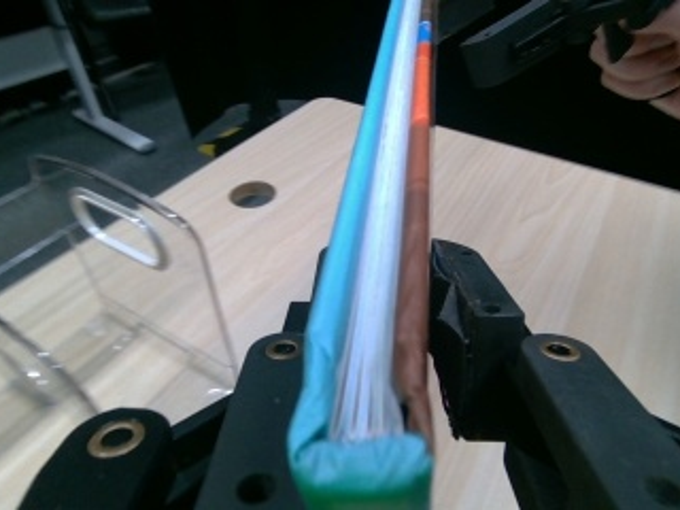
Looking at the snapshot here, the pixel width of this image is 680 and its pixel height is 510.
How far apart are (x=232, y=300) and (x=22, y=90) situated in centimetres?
226.2

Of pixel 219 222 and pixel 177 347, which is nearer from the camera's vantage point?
pixel 177 347

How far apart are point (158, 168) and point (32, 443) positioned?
5.193ft

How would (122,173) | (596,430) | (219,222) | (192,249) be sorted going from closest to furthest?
(596,430), (192,249), (219,222), (122,173)

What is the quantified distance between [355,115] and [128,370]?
44.0 centimetres

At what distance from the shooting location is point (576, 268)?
0.406 metres

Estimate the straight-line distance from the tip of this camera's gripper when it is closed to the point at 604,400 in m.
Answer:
0.059

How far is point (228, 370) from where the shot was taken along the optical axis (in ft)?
1.102

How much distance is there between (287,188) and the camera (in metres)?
0.507

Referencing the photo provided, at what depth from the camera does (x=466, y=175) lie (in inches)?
20.44

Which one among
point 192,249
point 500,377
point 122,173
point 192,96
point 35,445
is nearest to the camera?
point 500,377

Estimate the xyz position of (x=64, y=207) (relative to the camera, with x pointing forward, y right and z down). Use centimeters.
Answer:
(30.1, -17.7, -3.1)

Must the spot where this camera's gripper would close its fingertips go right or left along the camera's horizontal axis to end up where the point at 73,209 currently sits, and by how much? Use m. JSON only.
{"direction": "left", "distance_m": 0.183}

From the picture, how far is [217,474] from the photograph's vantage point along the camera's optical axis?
51 mm

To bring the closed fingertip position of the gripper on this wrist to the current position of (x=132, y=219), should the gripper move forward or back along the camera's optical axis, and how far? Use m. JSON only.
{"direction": "forward", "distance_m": 0.145}

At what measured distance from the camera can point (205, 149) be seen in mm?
1823

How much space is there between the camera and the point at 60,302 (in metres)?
0.391

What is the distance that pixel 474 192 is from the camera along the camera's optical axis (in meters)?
0.494

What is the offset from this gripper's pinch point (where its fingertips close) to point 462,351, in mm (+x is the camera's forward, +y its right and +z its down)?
(-35, 8, 9)

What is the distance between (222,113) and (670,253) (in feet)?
5.270

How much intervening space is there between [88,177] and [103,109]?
2.055m

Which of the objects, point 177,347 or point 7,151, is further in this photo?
point 7,151

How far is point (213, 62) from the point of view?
1.558 meters

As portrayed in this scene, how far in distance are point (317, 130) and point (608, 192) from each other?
353 mm

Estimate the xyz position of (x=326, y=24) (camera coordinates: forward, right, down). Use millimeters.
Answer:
(1492, -44, -748)

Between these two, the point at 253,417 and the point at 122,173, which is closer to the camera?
the point at 253,417

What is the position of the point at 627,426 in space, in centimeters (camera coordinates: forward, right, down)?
(5.5, 3.5, 2.1)
